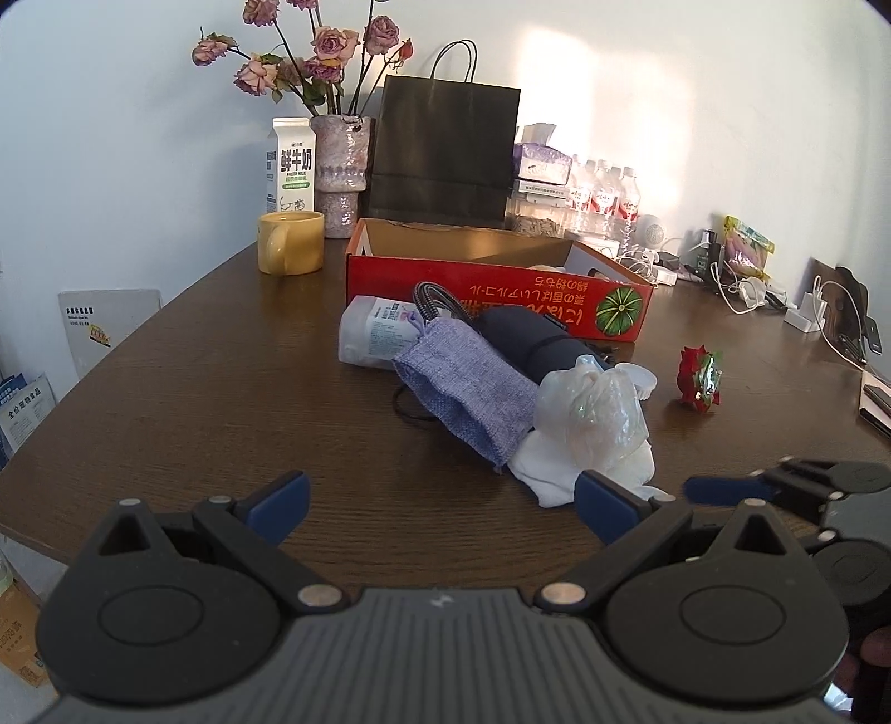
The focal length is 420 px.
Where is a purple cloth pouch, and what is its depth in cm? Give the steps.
Position in the image: (463, 390)
Edge pixels: (416, 340), (525, 436)
Size in the image = sqrt((525 - 416)**2 + (436 - 340)**2) = 145 px
Real size ~ 8.7 cm
Distance = focal length * real size / size in the image = 420 * 8.7 / 145 = 25.2 cm
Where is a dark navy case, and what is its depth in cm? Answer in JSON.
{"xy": [529, 340], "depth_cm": 32.4}
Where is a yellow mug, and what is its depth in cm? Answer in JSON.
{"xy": [290, 243], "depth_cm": 49.6}
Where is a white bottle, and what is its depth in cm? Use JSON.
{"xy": [379, 334], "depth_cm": 30.6}
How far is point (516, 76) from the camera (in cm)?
68.8
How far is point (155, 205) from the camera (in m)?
0.758
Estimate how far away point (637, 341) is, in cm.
45.4
